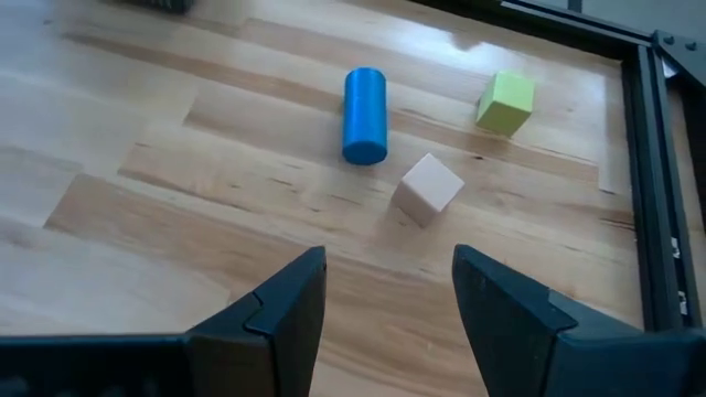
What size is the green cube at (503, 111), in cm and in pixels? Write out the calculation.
Physical size ~ 4.3 cm
Opposite edges: (496, 132), (516, 75)
Size in the image = sqrt((516 - 496)**2 + (132 - 75)**2) = 60 px
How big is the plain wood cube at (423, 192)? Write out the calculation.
Physical size ~ 3.8 cm
Opposite edges: (406, 212), (445, 167)
Size in the image = sqrt((445 - 406)**2 + (212 - 167)**2) = 60 px
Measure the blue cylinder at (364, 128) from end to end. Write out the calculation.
Physical size ~ 6.8 cm
Opposite edges: (364, 67), (364, 164)
Size in the image = 164 - 67 = 97 px
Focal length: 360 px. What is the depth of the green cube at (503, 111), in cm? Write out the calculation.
Depth = focal length * physical size / size in the image = 360 * 4.3 / 60 = 25.8 cm
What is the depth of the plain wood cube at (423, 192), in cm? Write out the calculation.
Depth = focal length * physical size / size in the image = 360 * 3.8 / 60 = 22.8 cm
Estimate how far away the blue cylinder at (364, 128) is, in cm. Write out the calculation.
Depth = focal length * physical size / size in the image = 360 * 6.8 / 97 = 25.2 cm
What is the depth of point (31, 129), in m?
0.23
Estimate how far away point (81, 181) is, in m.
0.22
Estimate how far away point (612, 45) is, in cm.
31.9
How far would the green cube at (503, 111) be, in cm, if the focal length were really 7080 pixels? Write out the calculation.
Depth = focal length * physical size / size in the image = 7080 * 4.3 / 60 = 507.4 cm
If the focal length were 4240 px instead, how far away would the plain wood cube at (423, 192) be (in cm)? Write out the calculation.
Depth = focal length * physical size / size in the image = 4240 * 3.8 / 60 = 268.5 cm
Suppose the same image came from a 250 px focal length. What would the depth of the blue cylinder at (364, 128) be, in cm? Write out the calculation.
Depth = focal length * physical size / size in the image = 250 * 6.8 / 97 = 17.5 cm
